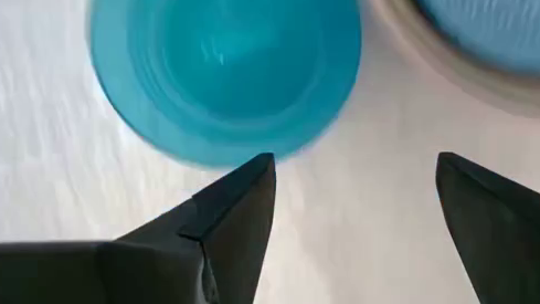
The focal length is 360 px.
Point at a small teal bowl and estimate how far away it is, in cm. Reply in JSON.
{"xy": [222, 33], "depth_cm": 17.6}
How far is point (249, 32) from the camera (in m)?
0.177
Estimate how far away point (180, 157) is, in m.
0.181
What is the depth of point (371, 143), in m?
0.191
